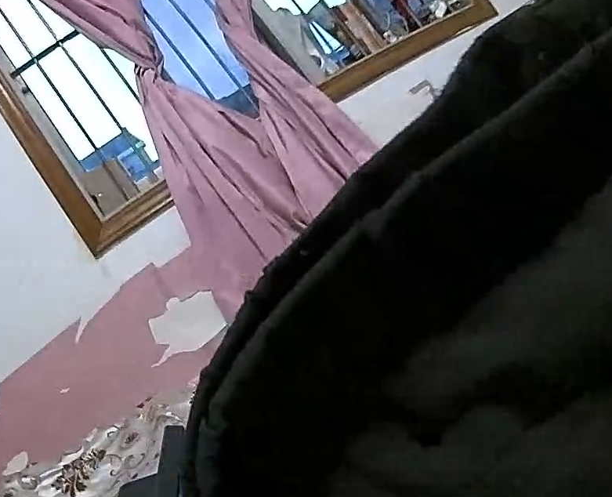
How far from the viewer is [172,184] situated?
1.407 m

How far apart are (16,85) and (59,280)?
691 millimetres

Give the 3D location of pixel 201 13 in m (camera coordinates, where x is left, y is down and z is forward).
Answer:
(0.313, -0.815, 1.495)

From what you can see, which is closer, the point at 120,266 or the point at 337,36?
the point at 120,266

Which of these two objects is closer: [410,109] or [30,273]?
[30,273]

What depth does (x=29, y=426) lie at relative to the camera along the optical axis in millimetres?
1313

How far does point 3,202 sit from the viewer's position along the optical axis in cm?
130.5

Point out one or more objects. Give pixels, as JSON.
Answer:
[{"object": "black garment", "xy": [561, 319]}]

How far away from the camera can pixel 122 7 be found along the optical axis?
1353 millimetres

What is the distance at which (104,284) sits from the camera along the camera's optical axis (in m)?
1.381

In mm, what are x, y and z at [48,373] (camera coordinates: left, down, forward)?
(809, 388, 1333)

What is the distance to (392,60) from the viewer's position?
5.257ft

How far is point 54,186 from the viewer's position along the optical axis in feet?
4.415

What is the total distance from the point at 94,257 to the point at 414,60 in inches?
50.62

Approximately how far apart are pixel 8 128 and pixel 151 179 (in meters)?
0.510

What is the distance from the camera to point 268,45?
1.531 meters

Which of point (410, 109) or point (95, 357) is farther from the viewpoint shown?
point (410, 109)

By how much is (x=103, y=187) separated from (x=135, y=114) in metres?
0.263
